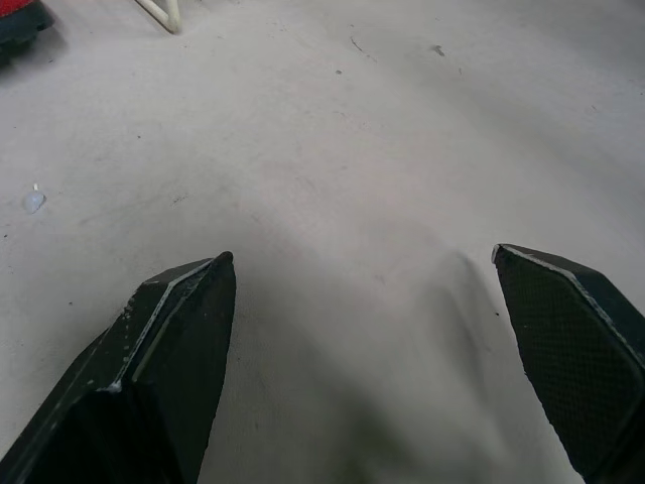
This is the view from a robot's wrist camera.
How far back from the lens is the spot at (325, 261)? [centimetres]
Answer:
11.3 centimeters
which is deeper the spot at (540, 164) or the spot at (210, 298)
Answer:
the spot at (540, 164)
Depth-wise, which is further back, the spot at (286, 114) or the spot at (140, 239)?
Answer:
the spot at (286, 114)
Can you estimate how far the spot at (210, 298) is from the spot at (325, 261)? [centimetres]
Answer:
4.2 centimeters
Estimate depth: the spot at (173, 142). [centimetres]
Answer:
13.2 centimeters
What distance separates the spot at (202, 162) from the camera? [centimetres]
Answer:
12.9 centimeters
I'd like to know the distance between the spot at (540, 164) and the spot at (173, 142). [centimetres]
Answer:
12.6 centimeters
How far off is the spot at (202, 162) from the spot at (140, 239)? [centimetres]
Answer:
3.2 centimeters
